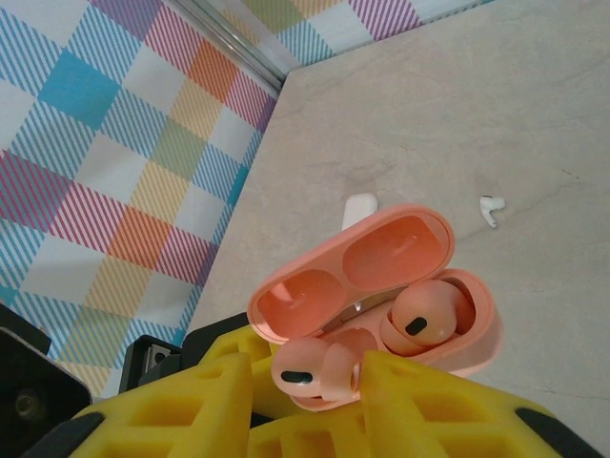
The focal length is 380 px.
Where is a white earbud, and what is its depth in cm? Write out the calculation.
Location: (491, 208)
Edges: (492, 197), (492, 227)
Apparent size = 227 - 197 = 30 px
Real size ≈ 3.0 cm
Distance from the camera = focal length · real size / apparent size = 380 · 3.0 / 30 = 38.0 cm
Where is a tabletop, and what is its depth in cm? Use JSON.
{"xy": [457, 114], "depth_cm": 44.8}
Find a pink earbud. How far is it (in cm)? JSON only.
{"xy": [309, 369], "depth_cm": 9.3}
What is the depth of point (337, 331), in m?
0.107
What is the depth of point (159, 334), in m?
0.678
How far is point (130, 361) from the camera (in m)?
0.149
